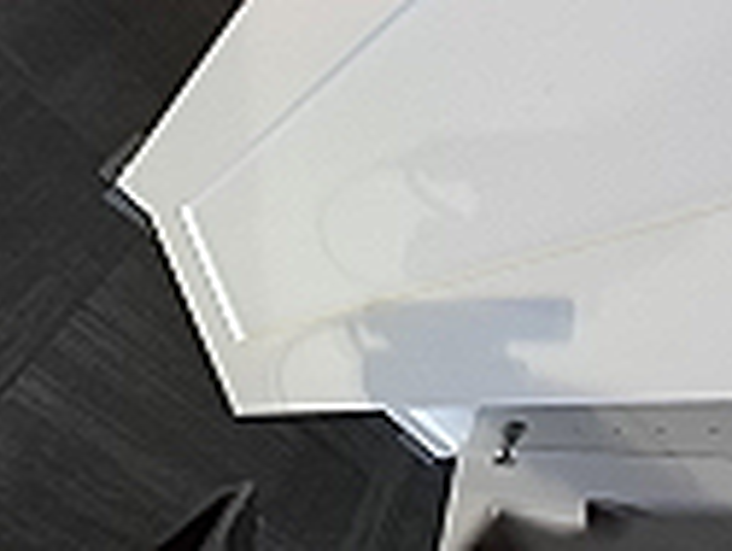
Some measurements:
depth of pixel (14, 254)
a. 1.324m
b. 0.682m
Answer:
b
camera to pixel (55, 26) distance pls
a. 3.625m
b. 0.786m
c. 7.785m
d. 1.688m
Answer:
b
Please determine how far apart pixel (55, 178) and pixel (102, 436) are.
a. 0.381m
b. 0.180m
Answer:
a
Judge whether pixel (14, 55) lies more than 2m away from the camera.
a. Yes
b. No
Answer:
b
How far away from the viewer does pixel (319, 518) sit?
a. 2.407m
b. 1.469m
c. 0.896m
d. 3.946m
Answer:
c
